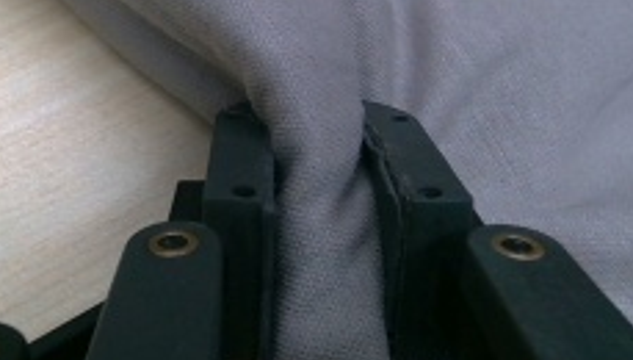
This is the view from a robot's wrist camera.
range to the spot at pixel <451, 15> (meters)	0.124
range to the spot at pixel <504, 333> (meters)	0.064
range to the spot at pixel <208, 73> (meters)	0.098
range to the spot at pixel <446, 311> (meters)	0.082
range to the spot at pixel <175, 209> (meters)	0.087
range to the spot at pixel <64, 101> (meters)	0.117
